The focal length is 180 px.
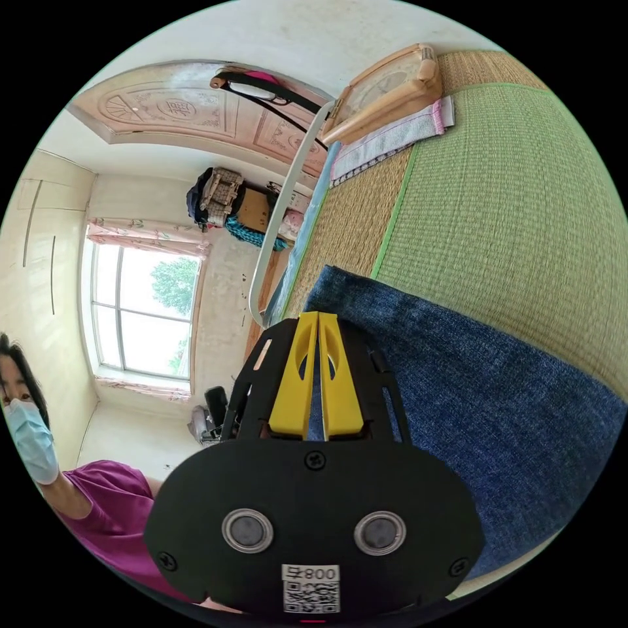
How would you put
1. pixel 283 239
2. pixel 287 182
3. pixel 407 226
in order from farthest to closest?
pixel 283 239
pixel 287 182
pixel 407 226

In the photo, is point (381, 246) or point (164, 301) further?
point (164, 301)

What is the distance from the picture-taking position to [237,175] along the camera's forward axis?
4.760 feet

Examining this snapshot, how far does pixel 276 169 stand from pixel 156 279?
255.8 cm

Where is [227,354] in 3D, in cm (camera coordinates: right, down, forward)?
(-169.8, 67.1, 320.2)

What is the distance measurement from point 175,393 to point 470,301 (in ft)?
14.69

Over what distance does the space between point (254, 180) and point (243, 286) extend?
168.3cm

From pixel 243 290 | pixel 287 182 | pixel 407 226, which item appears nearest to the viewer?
pixel 407 226

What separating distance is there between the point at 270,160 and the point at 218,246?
157.7 centimetres

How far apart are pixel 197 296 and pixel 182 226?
1.11m

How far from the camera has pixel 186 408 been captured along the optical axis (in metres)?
3.22

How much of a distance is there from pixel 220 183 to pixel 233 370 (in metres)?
3.15

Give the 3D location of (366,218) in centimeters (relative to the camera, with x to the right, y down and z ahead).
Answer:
(10.1, -20.6, 33.4)

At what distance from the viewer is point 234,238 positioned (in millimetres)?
2465

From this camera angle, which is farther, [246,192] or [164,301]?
[164,301]

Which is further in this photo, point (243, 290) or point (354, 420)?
point (243, 290)

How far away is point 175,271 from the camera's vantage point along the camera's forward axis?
2398 millimetres

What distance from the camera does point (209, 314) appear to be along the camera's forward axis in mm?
2803

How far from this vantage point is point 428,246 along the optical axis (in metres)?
0.22

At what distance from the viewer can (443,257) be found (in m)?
0.20

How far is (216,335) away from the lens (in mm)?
2986

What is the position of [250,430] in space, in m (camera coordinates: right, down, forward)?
(-0.024, 0.040, 0.056)

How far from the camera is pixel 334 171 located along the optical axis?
43.5 cm
